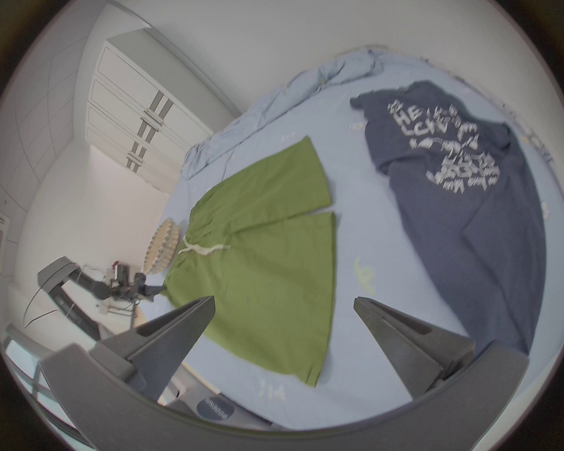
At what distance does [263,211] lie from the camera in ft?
0.944

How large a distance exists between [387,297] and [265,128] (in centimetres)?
71.3

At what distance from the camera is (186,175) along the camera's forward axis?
97.4 centimetres

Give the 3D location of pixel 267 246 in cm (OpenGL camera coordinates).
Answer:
(-2.6, -3.8, -27.9)

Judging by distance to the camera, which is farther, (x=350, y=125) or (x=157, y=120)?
(x=157, y=120)

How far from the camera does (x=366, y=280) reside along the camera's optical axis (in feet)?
0.576

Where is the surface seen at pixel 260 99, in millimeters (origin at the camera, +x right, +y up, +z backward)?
(-126, 745, -732)

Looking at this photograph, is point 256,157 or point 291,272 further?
point 256,157

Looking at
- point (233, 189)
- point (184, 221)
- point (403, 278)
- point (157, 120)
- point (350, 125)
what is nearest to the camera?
point (403, 278)

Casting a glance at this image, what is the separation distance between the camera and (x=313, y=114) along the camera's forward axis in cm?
44.4

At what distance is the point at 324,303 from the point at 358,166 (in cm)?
24.5

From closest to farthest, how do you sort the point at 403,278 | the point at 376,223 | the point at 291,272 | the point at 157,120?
the point at 403,278 < the point at 376,223 < the point at 291,272 < the point at 157,120

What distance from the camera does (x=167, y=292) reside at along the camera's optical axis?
1.240ft

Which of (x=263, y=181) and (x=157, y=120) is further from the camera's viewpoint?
(x=157, y=120)

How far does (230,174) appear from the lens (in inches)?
21.77

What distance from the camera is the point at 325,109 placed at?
41.9cm

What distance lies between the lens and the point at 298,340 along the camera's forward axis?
0.177 metres

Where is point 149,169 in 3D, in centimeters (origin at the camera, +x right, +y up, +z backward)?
(-177.8, 75.1, -156.7)

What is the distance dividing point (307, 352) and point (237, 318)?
0.136 meters

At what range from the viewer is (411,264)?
151mm

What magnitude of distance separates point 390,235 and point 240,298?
26.6 cm

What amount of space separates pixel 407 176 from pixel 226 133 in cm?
87.9

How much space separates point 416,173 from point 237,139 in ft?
2.523
